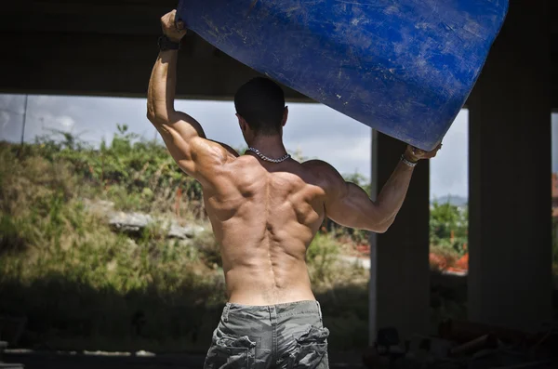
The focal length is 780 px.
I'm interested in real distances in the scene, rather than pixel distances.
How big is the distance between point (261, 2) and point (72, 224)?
57.8 ft

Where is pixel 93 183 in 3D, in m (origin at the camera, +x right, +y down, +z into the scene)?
(-5.07, -0.03, 21.19)

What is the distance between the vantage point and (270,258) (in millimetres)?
3037

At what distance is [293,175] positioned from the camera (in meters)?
3.12

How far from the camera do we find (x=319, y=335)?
2955 millimetres

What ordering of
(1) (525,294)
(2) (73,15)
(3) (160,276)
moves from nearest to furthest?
1. (1) (525,294)
2. (2) (73,15)
3. (3) (160,276)

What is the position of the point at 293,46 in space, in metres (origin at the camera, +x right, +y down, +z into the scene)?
(0.05, -0.53, 2.94)

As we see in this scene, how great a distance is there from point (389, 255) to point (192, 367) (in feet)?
11.0

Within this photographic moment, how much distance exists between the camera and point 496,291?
29.5ft

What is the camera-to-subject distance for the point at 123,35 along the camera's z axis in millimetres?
12227

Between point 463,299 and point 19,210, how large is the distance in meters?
11.3

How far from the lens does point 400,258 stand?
11.7 metres

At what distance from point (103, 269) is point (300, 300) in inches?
632

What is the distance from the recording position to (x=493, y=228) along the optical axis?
9070 millimetres

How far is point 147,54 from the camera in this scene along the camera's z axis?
39.8ft

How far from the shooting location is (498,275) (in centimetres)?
901

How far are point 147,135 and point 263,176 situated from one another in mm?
19199

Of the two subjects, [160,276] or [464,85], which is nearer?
[464,85]

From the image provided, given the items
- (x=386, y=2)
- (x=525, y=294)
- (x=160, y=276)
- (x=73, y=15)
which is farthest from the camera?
(x=160, y=276)

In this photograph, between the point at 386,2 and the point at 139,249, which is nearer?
the point at 386,2

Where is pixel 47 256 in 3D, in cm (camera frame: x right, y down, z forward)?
(-553, 174, 1855)

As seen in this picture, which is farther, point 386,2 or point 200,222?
point 200,222

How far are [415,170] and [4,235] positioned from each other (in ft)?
38.5
